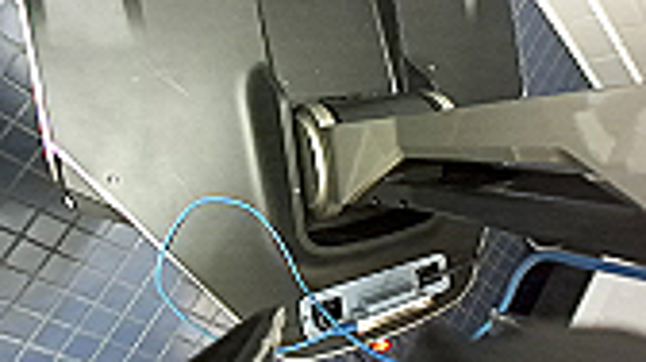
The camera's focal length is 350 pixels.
Guess how far the small pale box near 374,298 is from the lens. Reply in plain English.

The small pale box near 374,298 sits about 17.4in away.

What depth does the camera see the spot at pixel 363,325 at? Reply in plain English.

I'd say 16.4in.

How much farther from the camera is the spot at pixel 417,32 than the spot at pixel 248,217? Reply in plain English.

Close to 3.5in.

how far is it the small pale box near 374,298 to the spot at pixel 121,267
Reply in plain English.

Estimated: 18.8in.

